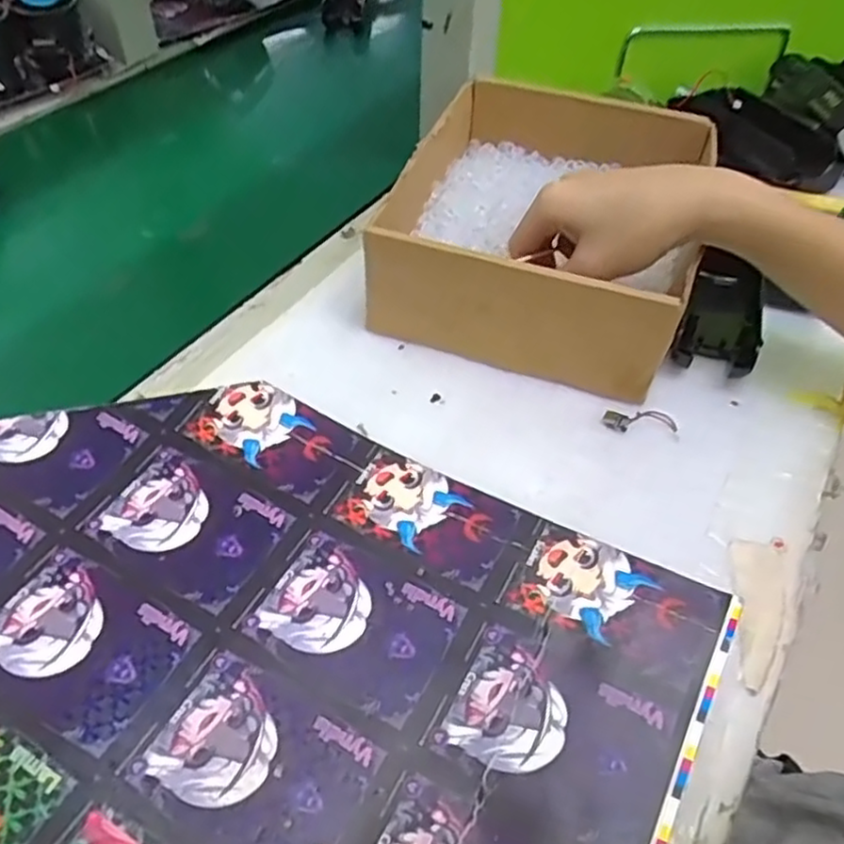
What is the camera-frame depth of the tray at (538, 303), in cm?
44.2
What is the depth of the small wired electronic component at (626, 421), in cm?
37.6
